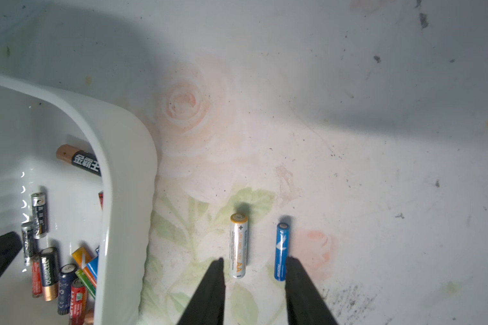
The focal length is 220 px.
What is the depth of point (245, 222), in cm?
17.4
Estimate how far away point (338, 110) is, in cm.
15.7
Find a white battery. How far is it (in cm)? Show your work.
Position in the image: (239, 245)
Endpoints: (238, 277), (239, 212)
Size in the image = √((239 - 238)² + (277 - 212)²) = 65 px
Actual size ≈ 5.1 cm
Distance = focal length · actual size / size in the image = 220 · 5.1 / 65 = 17.3 cm
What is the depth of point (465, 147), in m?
0.147
